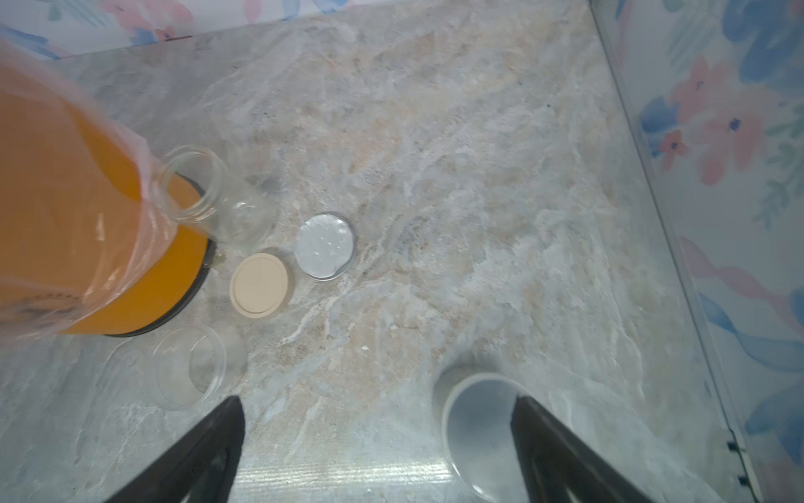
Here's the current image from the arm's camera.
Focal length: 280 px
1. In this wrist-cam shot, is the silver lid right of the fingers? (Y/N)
N
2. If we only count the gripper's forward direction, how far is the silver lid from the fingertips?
0.29 m
